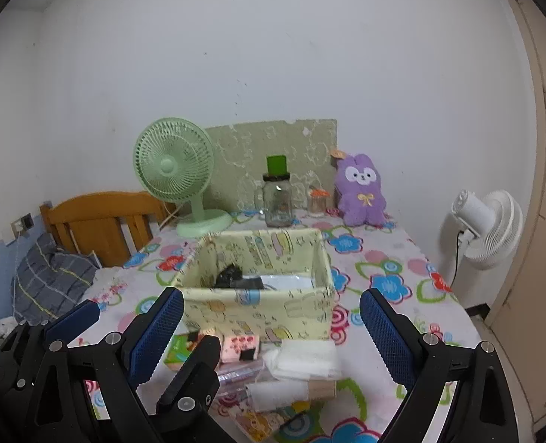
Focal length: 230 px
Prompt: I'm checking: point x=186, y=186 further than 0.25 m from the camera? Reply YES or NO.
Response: YES

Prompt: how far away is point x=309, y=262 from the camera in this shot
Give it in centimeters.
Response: I'd say 38.7 cm.

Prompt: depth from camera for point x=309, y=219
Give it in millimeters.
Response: That's 657 mm.

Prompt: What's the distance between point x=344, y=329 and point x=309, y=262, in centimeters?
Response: That's roughly 13.3 cm.

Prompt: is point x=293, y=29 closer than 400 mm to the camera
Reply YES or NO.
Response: NO

